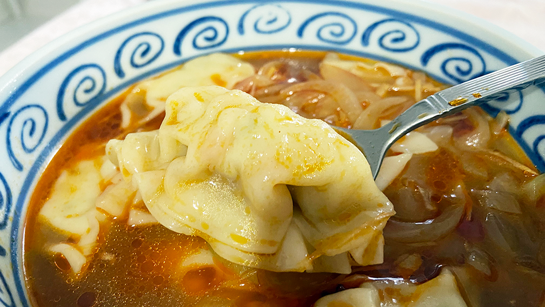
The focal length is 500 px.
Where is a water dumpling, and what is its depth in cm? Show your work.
Pixel: (257, 182)
Edges: (113, 140), (381, 230)
Apparent span = √((381 − 113)² + (230 − 140)²) = 283 px
Real span ≈ 7.5 cm
Distance = focal length × real span ÷ apparent span = 500 × 7.5 ÷ 283 = 13.3 cm
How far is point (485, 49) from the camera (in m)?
0.171
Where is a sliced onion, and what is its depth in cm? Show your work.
Pixel: (424, 227)
Edges: (384, 237), (461, 218)
Apparent span = √((461 − 384)² + (237 − 218)²) = 79 px
Real span ≈ 2.3 cm
Distance = focal length × real span ÷ apparent span = 500 × 2.3 ÷ 79 = 14.6 cm
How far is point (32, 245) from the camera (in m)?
0.146
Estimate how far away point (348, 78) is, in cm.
19.2
